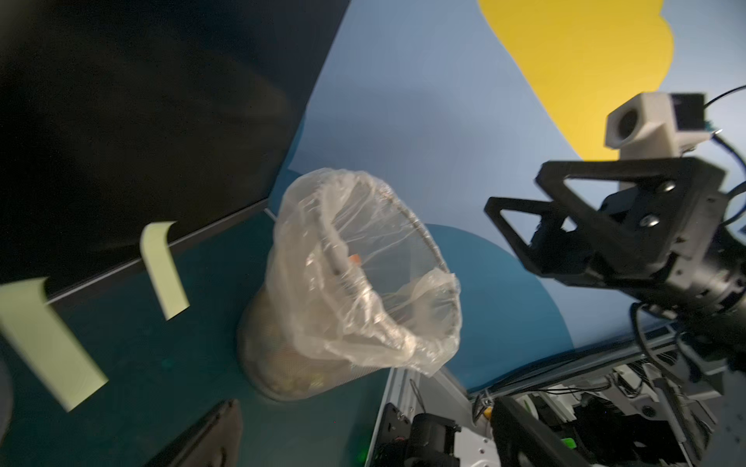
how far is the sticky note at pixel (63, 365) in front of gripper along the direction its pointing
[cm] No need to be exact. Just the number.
4
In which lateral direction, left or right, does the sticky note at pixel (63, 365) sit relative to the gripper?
left
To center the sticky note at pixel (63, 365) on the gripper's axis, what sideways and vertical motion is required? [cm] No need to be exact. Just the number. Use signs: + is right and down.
(-17, 3)
